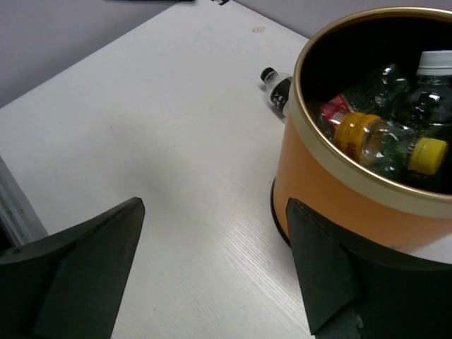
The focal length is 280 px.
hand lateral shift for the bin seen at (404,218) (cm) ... 14.6 right
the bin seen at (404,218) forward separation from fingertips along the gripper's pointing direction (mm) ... 28
